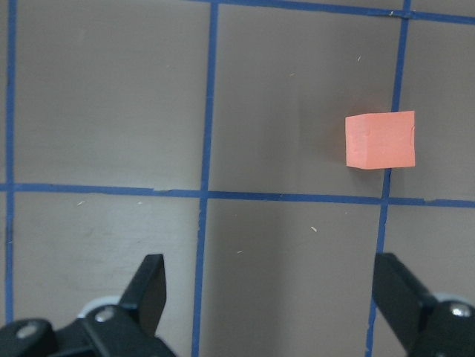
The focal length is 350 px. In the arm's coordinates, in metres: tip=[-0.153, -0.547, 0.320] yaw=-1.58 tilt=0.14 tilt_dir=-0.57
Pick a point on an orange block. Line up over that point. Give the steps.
Orange block: pixel (380, 137)
Spot straight below the gripper: (241, 188)
Error right in the picture ≈ 0.155 m
Error up in the picture ≈ 0.059 m
Picture right, in the arm's axes = (cos(yaw), sin(yaw)) = (cos(-1.58), sin(-1.58)) = (-0.009, -1.000)
Picture up, in the arm's axes = (-sin(yaw), cos(yaw)) = (1.000, -0.009)
Move = error right × picture right + error up × picture up = 0.155 × (-0.009, -1.000) + 0.059 × (1.000, -0.009) = (0.058, -0.156) m
Goal = tip + move = (-0.153, -0.547) + (0.058, -0.156) = (-0.095, -0.703) m
Distance to move = √(0.058² + (-0.156)²) = 0.166 m
Lined up before moving (within 0.02 m)? 0.166 ≥ 0.02, so no
